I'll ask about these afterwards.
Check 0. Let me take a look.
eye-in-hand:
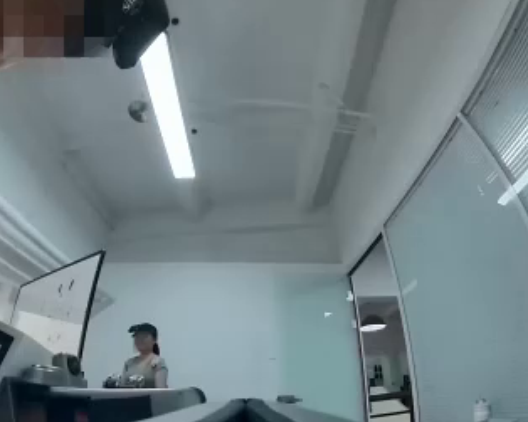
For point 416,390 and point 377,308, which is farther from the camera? Point 377,308
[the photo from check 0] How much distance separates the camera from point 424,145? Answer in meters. 1.60 meters
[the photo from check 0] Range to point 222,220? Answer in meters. 3.43 meters
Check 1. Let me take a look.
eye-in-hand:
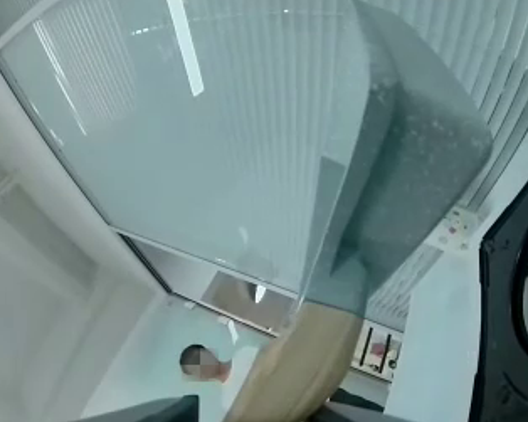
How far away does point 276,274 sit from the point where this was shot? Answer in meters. 1.01 meters
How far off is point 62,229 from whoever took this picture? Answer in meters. 2.08 meters
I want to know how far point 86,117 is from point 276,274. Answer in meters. 0.92 meters
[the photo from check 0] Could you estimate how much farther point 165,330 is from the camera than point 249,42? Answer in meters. 0.38 meters
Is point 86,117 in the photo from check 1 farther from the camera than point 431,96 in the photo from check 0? No
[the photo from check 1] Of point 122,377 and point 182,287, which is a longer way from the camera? Point 182,287
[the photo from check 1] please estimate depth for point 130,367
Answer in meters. 1.67 meters
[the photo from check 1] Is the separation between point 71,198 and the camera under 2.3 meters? Yes
